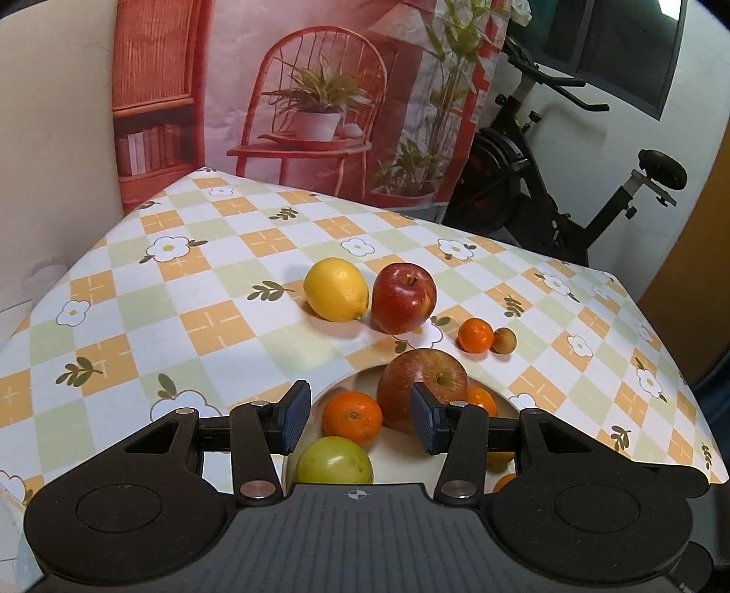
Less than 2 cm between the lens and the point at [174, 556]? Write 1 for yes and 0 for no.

0

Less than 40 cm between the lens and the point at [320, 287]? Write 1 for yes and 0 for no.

1

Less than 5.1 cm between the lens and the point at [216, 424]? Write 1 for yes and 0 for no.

0

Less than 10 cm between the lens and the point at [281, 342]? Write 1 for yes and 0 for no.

0

